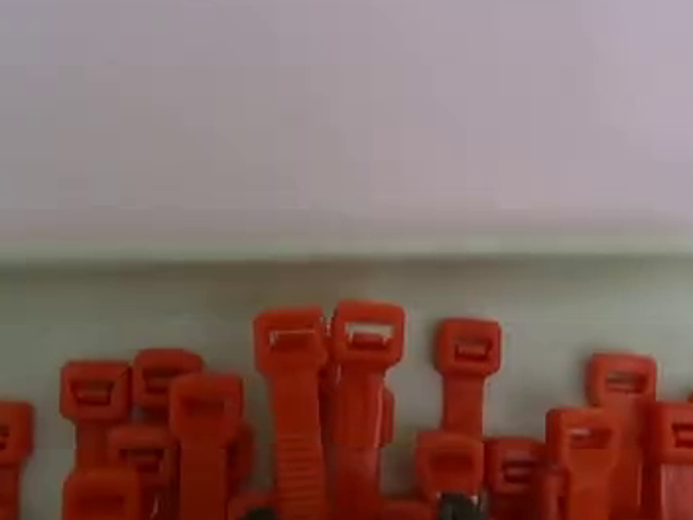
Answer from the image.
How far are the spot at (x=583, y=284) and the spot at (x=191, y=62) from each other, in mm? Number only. 73
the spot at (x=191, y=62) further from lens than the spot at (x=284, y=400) Yes
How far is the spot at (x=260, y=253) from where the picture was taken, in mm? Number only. 110
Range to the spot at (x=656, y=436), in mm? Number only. 112
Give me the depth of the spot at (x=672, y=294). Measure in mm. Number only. 121
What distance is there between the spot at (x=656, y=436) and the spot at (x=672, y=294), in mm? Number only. 23
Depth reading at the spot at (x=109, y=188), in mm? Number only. 121
